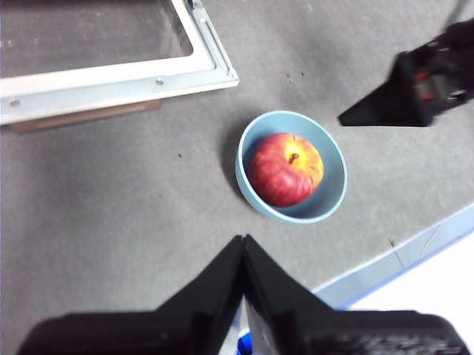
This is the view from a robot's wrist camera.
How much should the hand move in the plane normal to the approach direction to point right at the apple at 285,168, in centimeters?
right: 4.0 / down: 3.3

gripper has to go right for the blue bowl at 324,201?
yes

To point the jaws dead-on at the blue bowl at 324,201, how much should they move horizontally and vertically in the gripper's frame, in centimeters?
right: 8.3 / down: 7.2

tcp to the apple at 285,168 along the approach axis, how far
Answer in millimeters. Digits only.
201

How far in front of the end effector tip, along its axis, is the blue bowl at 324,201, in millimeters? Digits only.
208

